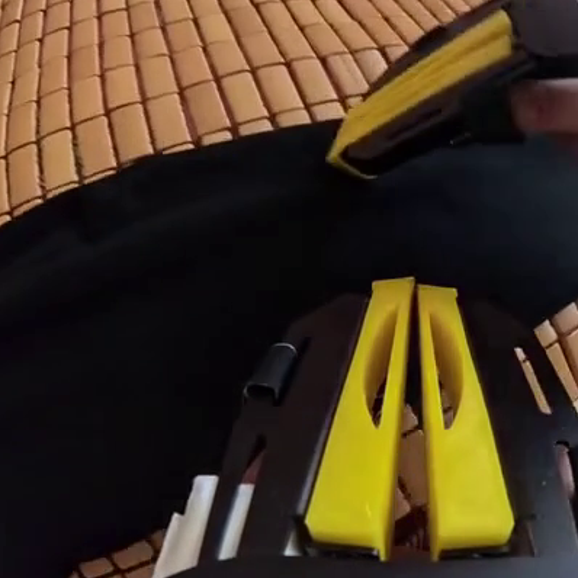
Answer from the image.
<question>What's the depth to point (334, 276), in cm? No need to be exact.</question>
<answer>about 20 cm</answer>
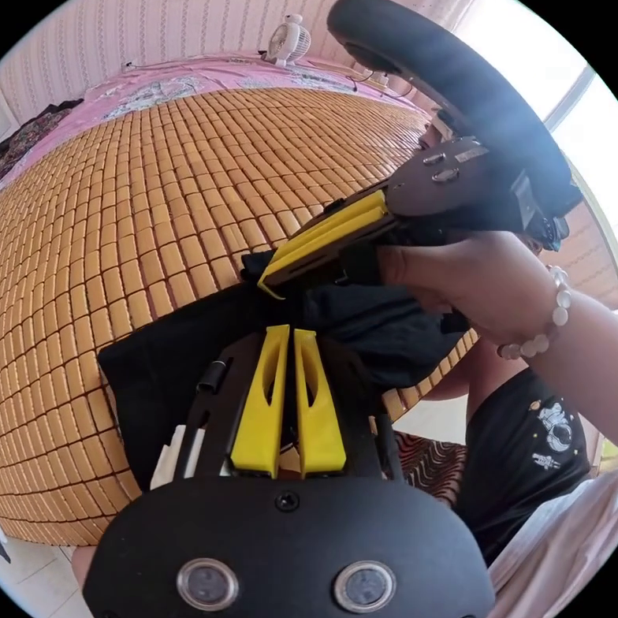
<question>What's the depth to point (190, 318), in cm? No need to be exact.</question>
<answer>about 18 cm</answer>
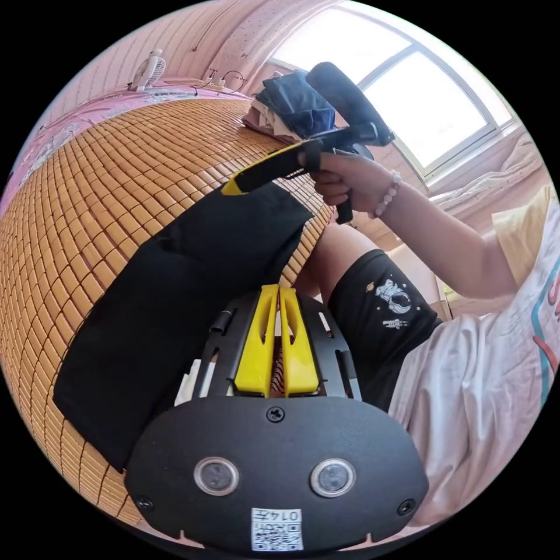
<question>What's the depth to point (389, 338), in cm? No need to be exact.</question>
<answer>about 21 cm</answer>
